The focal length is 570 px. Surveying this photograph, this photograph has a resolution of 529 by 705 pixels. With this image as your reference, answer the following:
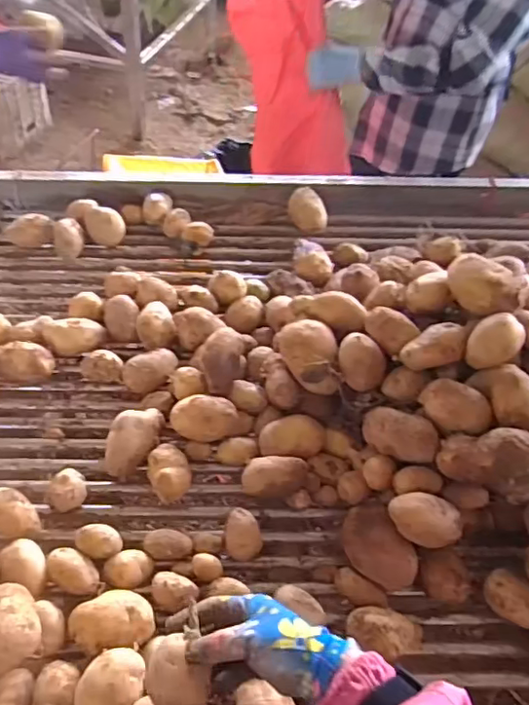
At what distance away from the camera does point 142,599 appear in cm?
58.8

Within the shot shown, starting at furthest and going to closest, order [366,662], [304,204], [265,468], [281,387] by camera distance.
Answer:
[304,204] → [281,387] → [265,468] → [366,662]

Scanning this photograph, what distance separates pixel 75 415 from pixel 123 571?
252 mm

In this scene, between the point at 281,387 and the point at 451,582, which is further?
the point at 281,387

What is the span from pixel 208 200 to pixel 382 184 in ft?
1.09

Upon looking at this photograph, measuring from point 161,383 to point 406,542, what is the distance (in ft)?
1.27

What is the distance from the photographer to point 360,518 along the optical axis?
0.69m

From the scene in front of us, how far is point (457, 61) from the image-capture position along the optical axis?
4.173ft

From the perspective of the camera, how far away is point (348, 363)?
0.76 m

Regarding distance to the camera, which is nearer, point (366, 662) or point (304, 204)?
point (366, 662)

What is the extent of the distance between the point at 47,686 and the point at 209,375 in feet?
1.37

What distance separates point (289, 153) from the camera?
152.5 centimetres

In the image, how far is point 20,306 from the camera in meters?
0.92

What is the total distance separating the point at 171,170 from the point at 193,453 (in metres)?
0.97

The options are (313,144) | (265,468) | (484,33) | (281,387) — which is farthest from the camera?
(313,144)

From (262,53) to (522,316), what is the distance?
3.575 feet

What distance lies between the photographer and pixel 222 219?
3.651 ft

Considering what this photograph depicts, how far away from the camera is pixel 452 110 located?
1.43 m

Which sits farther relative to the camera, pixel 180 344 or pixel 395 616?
pixel 180 344

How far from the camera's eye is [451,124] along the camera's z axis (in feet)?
4.75

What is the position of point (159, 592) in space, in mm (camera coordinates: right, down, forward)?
(-118, 269, 605)

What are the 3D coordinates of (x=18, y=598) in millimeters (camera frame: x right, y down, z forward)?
(-250, 250, 533)

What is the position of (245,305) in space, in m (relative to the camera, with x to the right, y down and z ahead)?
(-0.033, -0.070, 0.904)
